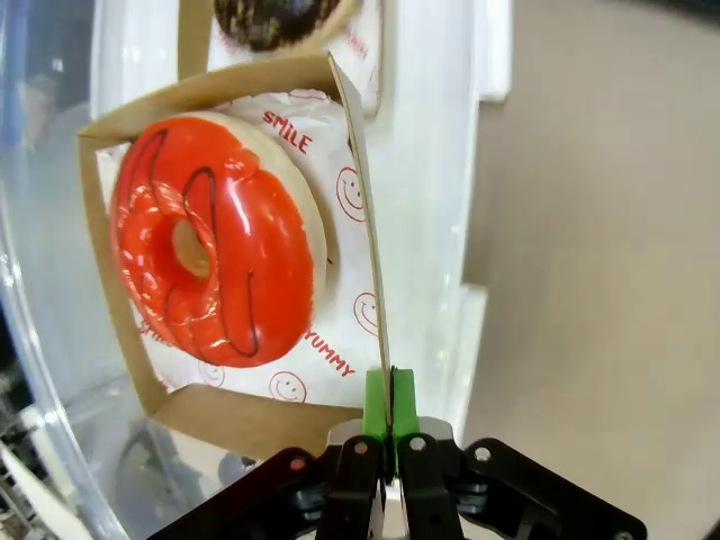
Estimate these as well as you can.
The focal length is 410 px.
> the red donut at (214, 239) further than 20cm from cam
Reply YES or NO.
NO
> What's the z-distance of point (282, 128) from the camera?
Roughly 12.3cm.
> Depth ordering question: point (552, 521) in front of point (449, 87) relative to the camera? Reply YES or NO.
YES
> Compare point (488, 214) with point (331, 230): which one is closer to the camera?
I'd say point (331, 230).
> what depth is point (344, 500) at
About 7.9cm from the camera.
